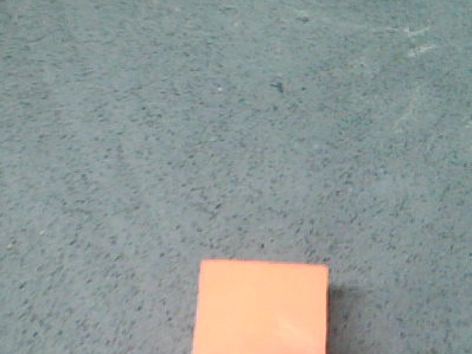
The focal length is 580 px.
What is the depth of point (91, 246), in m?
0.350
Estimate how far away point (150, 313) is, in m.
0.328
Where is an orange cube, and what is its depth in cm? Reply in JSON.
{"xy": [260, 338], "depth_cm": 25.4}
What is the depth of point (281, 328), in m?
0.256
